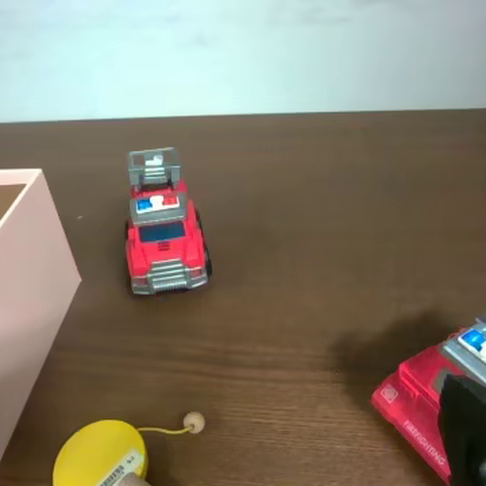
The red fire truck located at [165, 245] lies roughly 22.5 cm from the fingertips.
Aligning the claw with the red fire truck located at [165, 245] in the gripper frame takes 3.0 cm left and 6.2 cm down.
